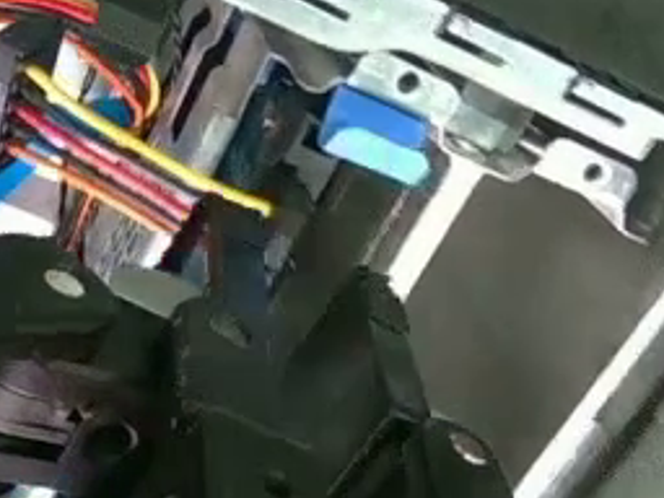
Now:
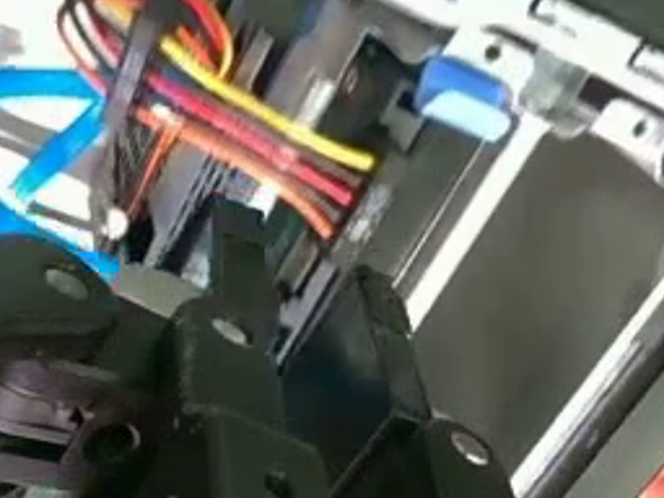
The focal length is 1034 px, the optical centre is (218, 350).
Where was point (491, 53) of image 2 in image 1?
[406, 82]
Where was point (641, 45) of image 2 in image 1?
[578, 74]
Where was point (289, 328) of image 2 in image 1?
hidden
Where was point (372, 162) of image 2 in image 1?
[272, 209]
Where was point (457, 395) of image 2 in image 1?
hidden
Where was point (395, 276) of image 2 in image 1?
hidden
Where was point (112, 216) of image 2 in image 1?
hidden
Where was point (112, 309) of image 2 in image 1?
on the gripper
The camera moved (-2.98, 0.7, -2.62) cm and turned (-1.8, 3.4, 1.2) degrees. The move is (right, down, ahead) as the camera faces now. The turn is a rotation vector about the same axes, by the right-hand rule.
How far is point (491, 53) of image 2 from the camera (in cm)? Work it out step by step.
In image 1: (406, 82)
Lens distortion: small
Without the rotation = (406, 82) rotated by (1.8, -3.4, -1.2) degrees = (339, 46)
Shift in x = 339 - 491 = -152 px
Pixels from centre = 339 - 218 = 121 px
Depth = (focal length * move right - pixels from centre * move ahead) / shift = (1034 * (-2.98) - 121 * (-2.62)) / (-152) = (-3081.32 - (-317.02)) / (-152) = -2764.3 / (-152) = 18.2 cm
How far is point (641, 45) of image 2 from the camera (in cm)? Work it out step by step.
In image 1: (578, 74)
Lens distortion: small
Without the rotation = (578, 74) rotated by (1.8, -3.4, -1.2) degrees = (507, 38)
Shift in x = 507 - 641 = -134 px
Pixels from centre = 507 - 218 = 289 px
Depth = (focal length * move right - pixels from centre * move ahead) / shift = (1034 * (-2.98) - 289 * (-2.62)) / (-134) = (-3081.32 - (-757.18)) / (-134) = -2324.14 / (-134) = 17.3 cm
